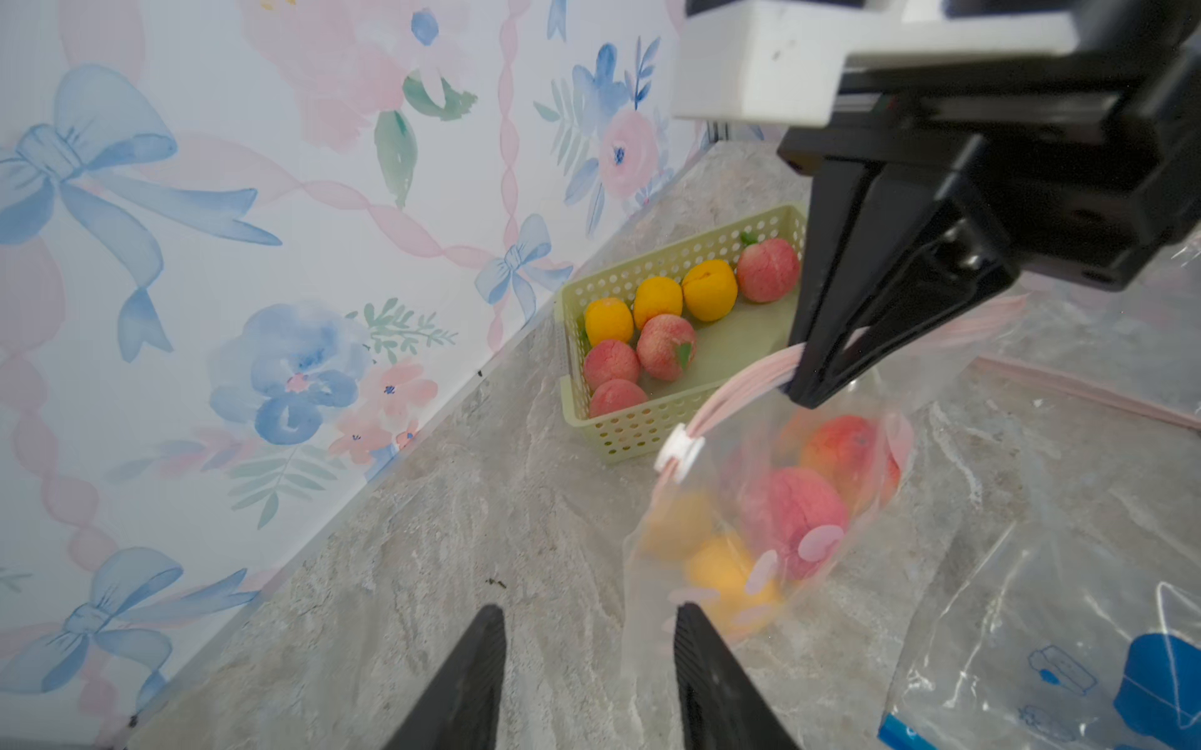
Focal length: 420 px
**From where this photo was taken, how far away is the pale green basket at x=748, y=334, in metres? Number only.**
0.481

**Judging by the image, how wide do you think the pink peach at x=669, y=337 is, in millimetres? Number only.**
59

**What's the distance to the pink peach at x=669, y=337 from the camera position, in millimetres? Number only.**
436

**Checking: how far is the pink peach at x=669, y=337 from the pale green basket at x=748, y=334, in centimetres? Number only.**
10.9

